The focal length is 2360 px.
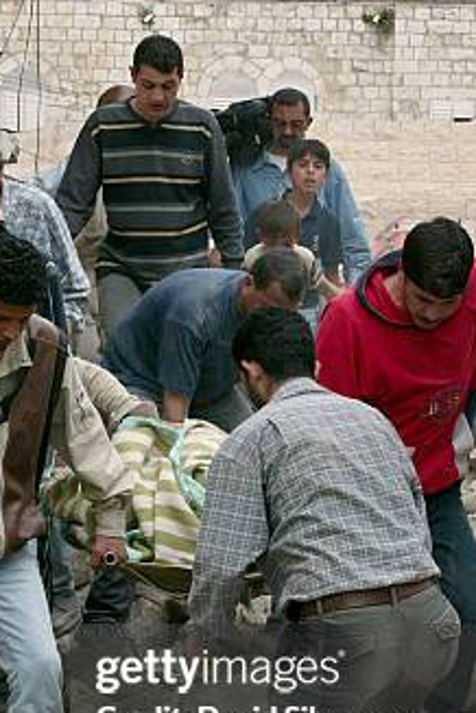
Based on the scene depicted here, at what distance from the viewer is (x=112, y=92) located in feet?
31.4

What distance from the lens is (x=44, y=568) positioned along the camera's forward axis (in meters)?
7.80

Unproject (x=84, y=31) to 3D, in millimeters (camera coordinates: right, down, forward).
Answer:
(-2125, -4483, 32760)

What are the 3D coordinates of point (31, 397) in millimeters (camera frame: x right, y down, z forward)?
(-566, 113, 6465)

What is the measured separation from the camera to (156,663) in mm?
7885

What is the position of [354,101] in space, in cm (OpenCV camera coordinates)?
(161, -352, 3285)

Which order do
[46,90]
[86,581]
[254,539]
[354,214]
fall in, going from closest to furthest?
[254,539]
[86,581]
[354,214]
[46,90]

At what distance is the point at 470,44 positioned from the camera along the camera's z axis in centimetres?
3347

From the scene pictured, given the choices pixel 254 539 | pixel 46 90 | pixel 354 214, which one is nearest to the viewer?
pixel 254 539

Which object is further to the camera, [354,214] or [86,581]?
[354,214]

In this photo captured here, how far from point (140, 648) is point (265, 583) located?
1505 mm

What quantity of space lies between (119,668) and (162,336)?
3.68 feet

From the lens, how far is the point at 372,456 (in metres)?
6.08

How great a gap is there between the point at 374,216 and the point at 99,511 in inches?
950

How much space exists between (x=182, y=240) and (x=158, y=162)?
32 centimetres

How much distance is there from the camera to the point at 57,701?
6.52 meters

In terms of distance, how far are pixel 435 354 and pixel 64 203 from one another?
2580mm

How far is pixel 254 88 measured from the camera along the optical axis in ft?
109

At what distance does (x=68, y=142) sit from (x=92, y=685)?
2384cm

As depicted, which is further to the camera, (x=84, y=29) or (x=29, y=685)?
(x=84, y=29)

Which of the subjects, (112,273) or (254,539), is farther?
(112,273)

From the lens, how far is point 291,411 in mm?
6073

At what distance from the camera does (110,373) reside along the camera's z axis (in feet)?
24.5
